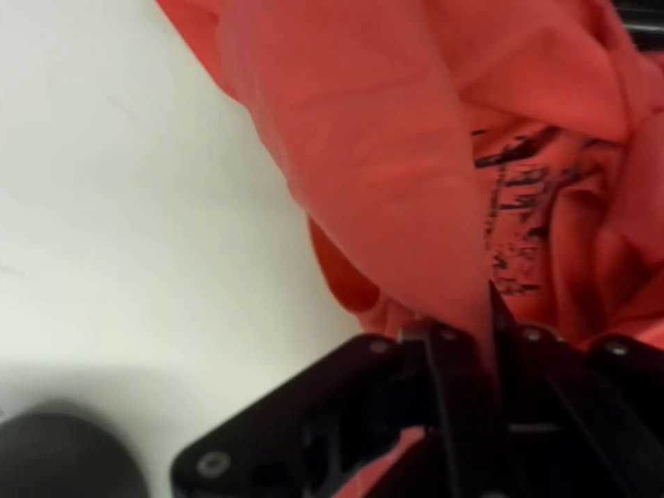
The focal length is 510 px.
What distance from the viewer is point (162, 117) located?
0.880ft

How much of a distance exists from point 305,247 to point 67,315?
13.2 cm

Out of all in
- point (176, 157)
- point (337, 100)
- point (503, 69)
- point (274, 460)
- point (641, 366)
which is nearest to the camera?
point (274, 460)

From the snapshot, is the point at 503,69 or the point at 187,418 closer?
the point at 503,69

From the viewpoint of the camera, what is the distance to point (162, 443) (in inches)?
11.27

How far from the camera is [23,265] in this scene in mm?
279

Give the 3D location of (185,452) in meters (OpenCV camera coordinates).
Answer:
(-0.025, 0.036, 0.090)

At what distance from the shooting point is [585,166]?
0.241 metres

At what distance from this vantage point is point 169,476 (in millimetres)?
82

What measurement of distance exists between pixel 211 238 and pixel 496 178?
150mm

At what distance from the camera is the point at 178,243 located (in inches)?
10.79

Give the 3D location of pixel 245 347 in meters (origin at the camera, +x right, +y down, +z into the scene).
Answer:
(-0.047, 0.054, 0.279)

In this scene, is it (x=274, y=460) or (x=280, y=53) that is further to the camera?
(x=280, y=53)

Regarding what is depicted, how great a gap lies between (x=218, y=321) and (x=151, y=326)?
0.118ft

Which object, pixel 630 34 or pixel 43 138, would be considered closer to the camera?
pixel 630 34

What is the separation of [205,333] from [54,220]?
9.8cm

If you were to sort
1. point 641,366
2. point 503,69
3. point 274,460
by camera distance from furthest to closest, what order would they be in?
point 503,69
point 641,366
point 274,460

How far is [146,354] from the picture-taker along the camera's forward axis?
0.281m

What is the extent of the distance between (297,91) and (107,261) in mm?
161

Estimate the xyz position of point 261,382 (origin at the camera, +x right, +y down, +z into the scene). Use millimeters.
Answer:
(-38, 73, 280)

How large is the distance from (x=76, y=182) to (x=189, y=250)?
0.223 ft

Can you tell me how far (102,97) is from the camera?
10.58 inches

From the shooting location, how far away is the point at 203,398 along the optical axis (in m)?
0.283
